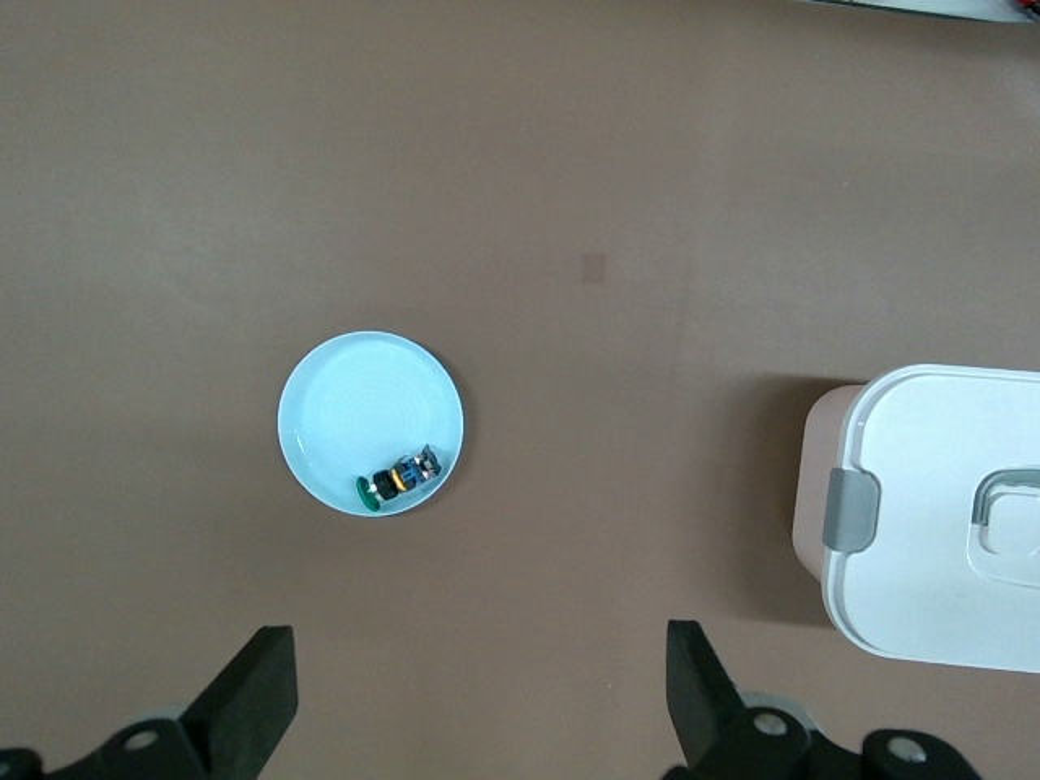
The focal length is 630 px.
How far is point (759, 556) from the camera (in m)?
0.648
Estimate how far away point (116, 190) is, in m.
0.624
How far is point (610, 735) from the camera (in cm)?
66.4
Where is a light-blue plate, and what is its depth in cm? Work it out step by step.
Pixel: (369, 397)
Endpoints: (278, 424), (462, 424)
Size in the image = 462 - 278 = 184 px
True size: about 18.3 cm
Distance from the camera = focal length * true size / size in the image = 630 * 18.3 / 184 = 62.7 cm
